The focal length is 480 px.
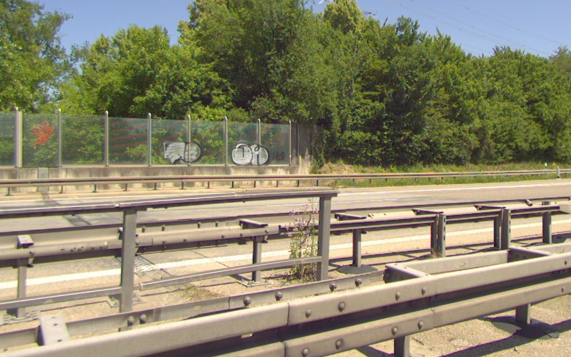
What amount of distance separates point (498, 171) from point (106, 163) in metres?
28.9

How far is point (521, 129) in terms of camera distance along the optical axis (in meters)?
47.2

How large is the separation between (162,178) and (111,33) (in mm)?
29226

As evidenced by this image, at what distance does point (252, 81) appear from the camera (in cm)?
2958

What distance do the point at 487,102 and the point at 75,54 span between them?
123 feet

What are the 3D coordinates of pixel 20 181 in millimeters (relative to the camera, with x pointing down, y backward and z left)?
(95, -19876, 10798)

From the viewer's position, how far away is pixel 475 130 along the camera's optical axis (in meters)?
42.0

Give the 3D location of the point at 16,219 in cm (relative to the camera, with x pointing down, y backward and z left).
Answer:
(91, -1160, 638)

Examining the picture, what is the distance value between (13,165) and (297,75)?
15242 mm

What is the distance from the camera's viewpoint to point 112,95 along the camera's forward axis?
28139 millimetres

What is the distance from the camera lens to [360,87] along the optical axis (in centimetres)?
3684

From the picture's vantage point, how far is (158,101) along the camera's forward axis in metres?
30.2

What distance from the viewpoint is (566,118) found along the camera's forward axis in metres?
50.1

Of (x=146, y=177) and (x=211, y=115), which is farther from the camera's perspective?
(x=211, y=115)

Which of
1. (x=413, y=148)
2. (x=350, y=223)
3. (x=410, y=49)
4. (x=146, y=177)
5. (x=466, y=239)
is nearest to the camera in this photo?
(x=350, y=223)

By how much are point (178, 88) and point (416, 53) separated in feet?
59.3

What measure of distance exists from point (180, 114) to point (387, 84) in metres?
15.8

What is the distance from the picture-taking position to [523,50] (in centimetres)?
5096

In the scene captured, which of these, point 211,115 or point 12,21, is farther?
point 12,21

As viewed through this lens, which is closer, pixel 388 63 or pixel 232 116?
pixel 232 116

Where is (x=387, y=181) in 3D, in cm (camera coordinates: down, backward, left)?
(15, -2970, -633)

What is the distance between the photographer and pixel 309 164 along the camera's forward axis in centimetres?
3227

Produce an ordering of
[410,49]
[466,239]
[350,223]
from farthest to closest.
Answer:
[410,49] > [466,239] > [350,223]
